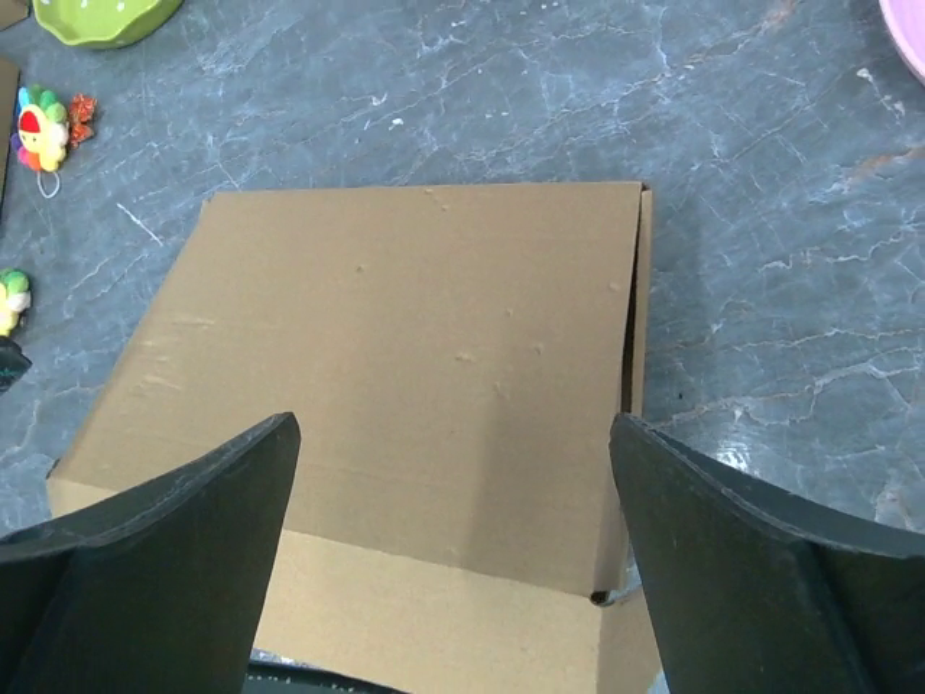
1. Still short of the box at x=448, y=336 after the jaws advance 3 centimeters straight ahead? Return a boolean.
True
